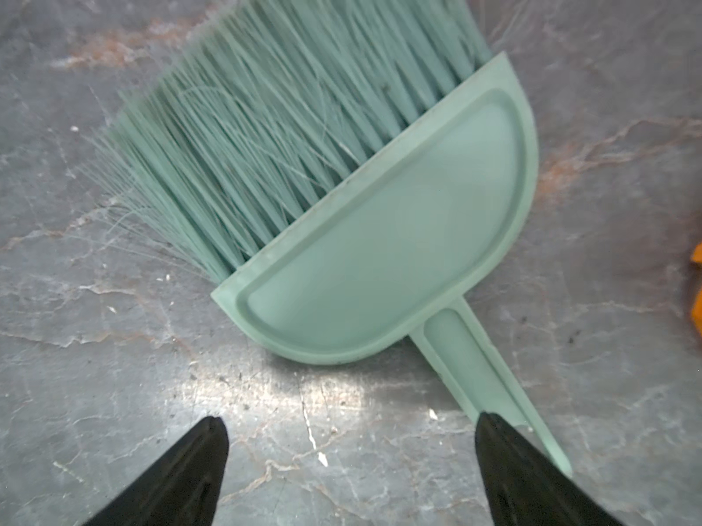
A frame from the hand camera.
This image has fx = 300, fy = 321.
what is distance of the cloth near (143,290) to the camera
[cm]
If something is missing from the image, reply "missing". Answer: missing
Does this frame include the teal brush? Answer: yes
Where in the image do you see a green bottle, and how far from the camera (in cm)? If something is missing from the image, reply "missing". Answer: missing
